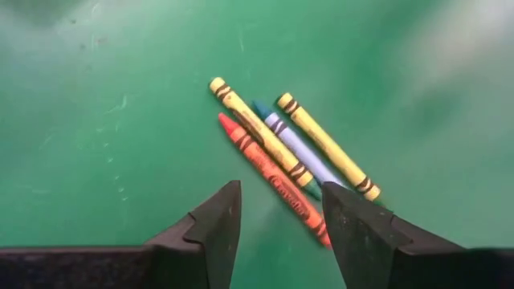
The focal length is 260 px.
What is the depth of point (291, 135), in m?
0.145
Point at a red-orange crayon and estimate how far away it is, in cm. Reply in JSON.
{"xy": [290, 193], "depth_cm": 13.6}
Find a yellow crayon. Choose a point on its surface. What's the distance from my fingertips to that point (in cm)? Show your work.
Where the fingertips would meet: pixel (283, 192), depth: about 11.0 cm
Yellow crayon: pixel (359, 180), depth: about 14.4 cm
Forward = object depth - fingertip depth = 14.4 - 11.0 = 3.4 cm
Right of the fingertips: about 4.5 cm
Down from the fingertips: about -0.1 cm
Straight-line distance = sqrt(forward^2 + right^2 + down^2) = sqrt(3.4^2 + 4.5^2 + (-0.1)^2) = 5.6 cm
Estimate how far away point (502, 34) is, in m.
0.206
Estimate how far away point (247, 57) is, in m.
0.161
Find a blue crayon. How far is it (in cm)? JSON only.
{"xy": [284, 132], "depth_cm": 14.5}
